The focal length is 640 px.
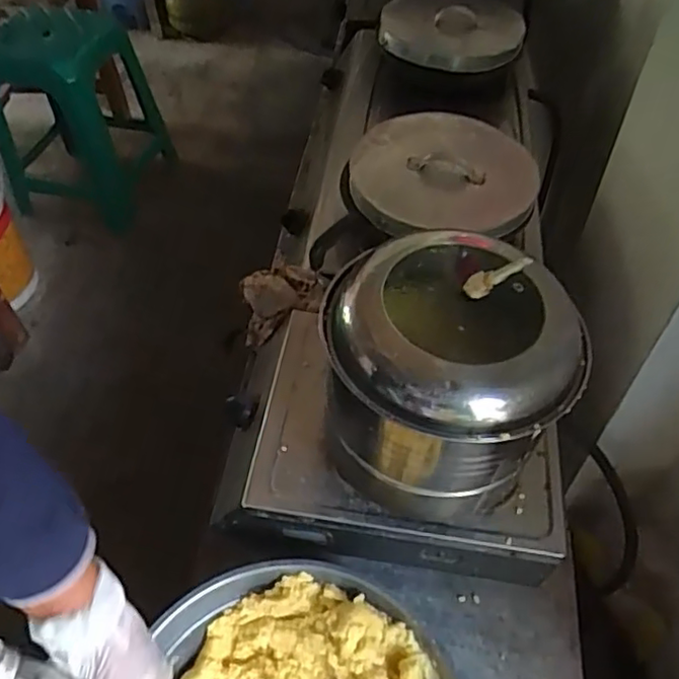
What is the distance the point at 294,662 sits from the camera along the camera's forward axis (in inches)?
24.11

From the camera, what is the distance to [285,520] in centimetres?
66.6

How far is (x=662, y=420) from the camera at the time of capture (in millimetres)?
851

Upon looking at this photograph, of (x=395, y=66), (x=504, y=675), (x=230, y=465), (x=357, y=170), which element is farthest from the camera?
(x=395, y=66)

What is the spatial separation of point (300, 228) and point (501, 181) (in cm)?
31.2

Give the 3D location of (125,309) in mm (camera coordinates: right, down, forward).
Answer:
(-567, -79, 1686)

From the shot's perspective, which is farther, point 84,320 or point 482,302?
point 84,320

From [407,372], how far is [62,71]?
1.303 metres

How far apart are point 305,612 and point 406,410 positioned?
0.253m

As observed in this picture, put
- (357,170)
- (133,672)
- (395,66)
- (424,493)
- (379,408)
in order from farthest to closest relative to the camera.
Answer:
(395,66) > (357,170) > (424,493) > (379,408) > (133,672)

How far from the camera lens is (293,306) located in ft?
2.782

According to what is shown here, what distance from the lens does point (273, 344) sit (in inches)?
33.13

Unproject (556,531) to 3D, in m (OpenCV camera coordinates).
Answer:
(0.223, 0.197, 0.653)

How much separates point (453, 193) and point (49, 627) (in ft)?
2.182

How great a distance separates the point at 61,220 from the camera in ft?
5.504

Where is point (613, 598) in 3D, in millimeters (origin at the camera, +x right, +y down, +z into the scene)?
(425, 402, 988)

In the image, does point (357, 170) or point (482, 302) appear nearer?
point (482, 302)

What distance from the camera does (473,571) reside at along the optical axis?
2.301 ft

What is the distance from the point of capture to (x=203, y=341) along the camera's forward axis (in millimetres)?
1672

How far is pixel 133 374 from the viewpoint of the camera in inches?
65.28

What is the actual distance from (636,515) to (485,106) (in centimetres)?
68.9

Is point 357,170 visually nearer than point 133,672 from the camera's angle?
No

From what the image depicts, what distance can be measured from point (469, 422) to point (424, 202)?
400mm
